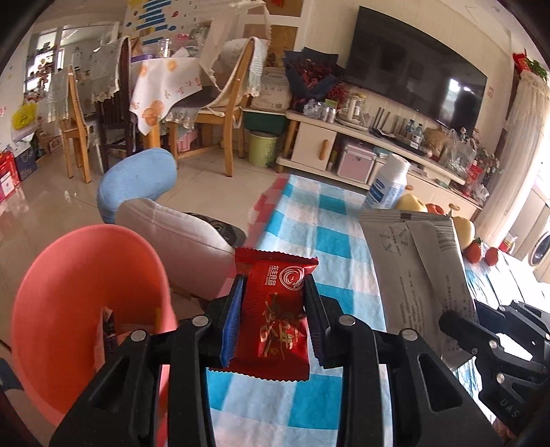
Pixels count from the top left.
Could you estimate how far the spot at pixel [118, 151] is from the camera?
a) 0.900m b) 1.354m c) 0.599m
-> b
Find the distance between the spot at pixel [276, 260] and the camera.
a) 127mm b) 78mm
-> a
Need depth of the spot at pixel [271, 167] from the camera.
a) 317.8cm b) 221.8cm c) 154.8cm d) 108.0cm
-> c
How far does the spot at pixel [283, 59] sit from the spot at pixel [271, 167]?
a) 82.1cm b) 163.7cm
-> a
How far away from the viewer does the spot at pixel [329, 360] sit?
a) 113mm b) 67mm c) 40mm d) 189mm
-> b
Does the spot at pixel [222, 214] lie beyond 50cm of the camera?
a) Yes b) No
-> a
